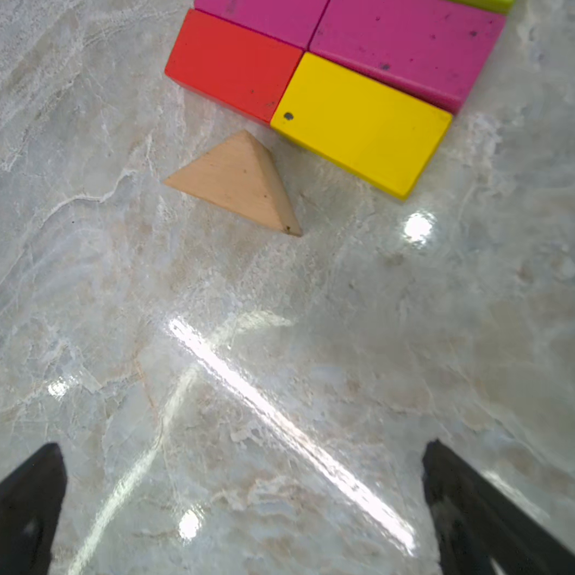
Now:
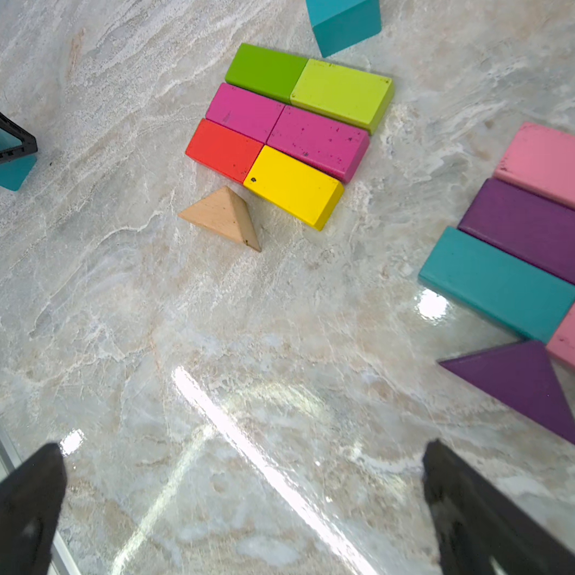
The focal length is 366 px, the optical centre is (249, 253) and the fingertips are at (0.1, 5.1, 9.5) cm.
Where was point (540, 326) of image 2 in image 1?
out of view
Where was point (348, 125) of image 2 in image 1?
[468, 7]
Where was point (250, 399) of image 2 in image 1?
[297, 460]
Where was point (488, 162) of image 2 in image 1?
out of view
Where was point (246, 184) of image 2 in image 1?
[275, 124]
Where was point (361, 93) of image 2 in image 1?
out of view
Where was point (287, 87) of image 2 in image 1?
out of view
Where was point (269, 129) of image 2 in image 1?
[313, 22]
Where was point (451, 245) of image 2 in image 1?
out of view
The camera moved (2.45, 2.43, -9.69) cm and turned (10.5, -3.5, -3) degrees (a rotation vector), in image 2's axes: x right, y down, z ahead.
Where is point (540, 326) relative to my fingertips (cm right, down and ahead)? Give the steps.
In image 1: out of view, so can't triangulate
Depth ~ 17.0 cm
Right of the camera ~ 13.6 cm
Down from the camera ~ 3.1 cm
From the fingertips = (right, down, depth) - fingertips = (13.6, 3.1, 17.0) - (0.1, 5.1, 9.5) = (13.5, -2.0, 7.5) cm
If I closed now, would that point be between the fingertips? no
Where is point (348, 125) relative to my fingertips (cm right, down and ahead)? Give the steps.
In image 1: (468, 7)
Lens distortion: small
With the camera's turn undone = (468, 7) rotated by (-10.5, 3.5, 3) degrees = (487, 99)
Disparity in x = 487 - 348 = 139 px
Pixels from centre = 487 - 249 = 238 px
Depth = (focal length * move right - pixels from centre * move ahead) / disparity = (366 * 2.45 - 238 * (-9.69)) / 139 = (896.7 - (-2306.22)) / 139 = 3202.92 / 139 = 23.0 cm
Right of the camera ~ 6.2 cm
Down from the camera ~ -7.6 cm
From the fingertips = (right, down, depth) - fingertips = (6.2, -7.6, 23.0) - (0.1, 5.1, 9.5) = (6.1, -12.7, 13.5) cm
If I closed now, would that point be between the fingertips? no
